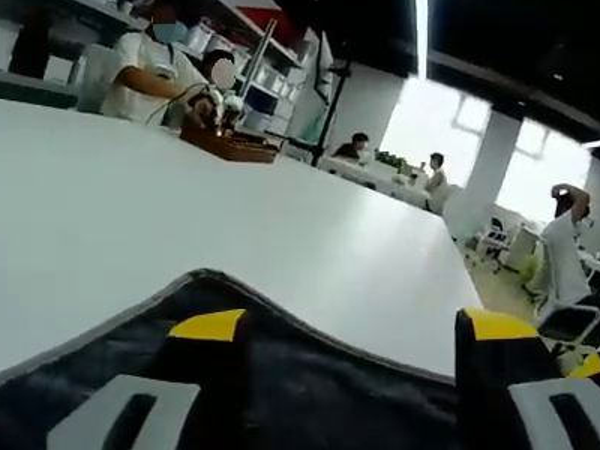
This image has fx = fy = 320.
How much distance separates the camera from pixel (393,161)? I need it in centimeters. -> 353.8
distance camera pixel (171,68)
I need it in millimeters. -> 1269
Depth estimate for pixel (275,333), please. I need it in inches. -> 10.2
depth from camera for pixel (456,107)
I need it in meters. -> 4.969
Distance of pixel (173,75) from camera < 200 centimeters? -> Yes
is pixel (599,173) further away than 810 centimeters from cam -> No
